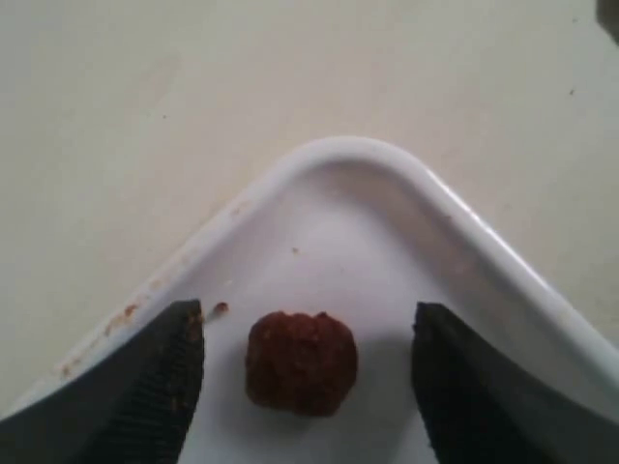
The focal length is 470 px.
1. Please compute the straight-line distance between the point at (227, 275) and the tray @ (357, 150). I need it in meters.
0.052
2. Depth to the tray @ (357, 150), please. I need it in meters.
0.130
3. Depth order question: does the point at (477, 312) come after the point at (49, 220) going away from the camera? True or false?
False.
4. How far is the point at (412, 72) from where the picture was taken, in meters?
0.141
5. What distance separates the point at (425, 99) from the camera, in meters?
0.139
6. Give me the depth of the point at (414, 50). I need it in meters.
0.141
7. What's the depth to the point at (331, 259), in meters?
0.135
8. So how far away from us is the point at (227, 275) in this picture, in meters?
0.138
